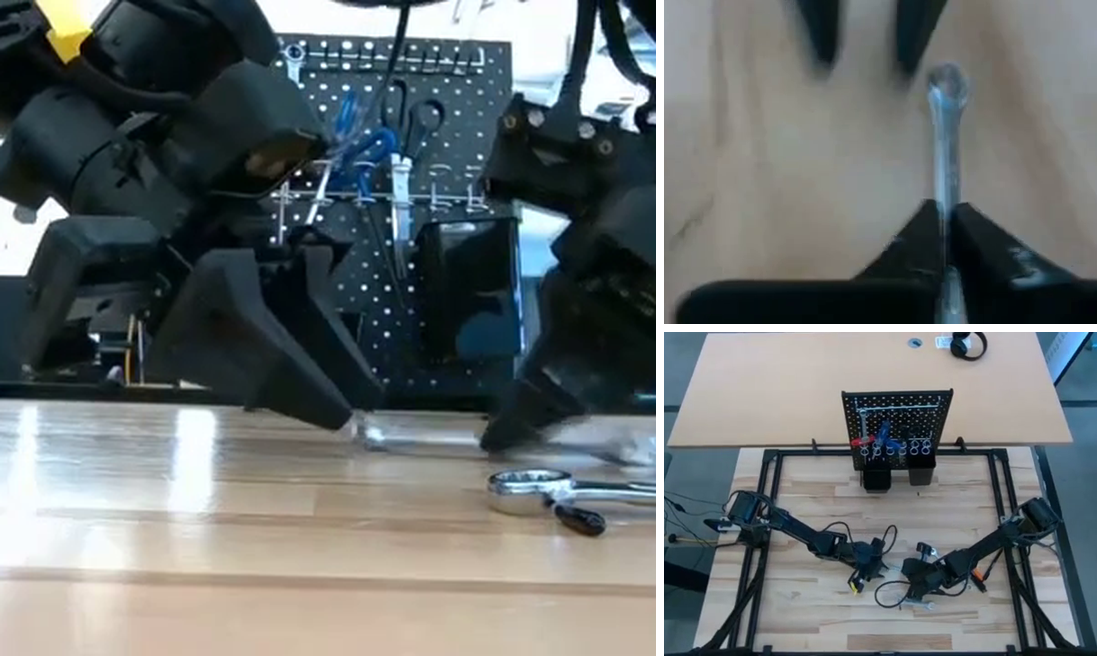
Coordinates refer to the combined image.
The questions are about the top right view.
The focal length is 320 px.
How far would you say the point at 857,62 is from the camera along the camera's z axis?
0.12 meters

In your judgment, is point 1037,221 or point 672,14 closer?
point 1037,221

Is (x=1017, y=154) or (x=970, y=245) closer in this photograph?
(x=970, y=245)

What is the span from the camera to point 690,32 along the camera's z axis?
0.416 ft

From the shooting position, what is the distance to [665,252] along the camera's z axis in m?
0.10

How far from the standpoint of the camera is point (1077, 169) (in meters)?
0.11

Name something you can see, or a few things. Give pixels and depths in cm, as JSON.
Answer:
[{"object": "wrench", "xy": [942, 145], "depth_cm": 11.2}]

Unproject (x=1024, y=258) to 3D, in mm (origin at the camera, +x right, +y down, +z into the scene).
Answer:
(30, 20, 63)

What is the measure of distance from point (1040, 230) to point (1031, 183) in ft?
0.06

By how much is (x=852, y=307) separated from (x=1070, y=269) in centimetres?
9.3

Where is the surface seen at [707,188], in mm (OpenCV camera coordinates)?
(-55, 8, 108)

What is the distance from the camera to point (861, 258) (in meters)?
0.10

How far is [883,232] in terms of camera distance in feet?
0.34

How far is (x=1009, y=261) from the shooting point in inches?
2.43

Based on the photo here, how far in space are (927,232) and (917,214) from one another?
1.3cm

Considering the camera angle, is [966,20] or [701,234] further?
[966,20]

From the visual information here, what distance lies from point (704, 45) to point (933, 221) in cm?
10.7

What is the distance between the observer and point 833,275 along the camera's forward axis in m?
0.10
